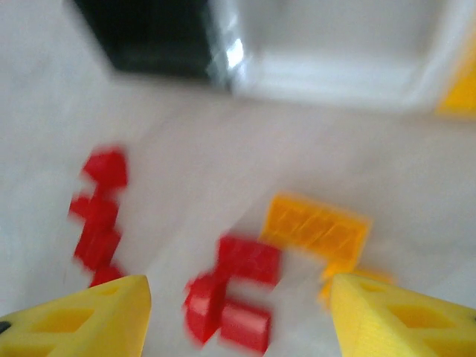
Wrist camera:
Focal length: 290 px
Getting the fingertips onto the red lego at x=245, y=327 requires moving 1 centimetre right, 13 centimetres down and 8 centimetres forward.
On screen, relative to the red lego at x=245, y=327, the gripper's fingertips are higher.
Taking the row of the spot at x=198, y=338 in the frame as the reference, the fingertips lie above it.
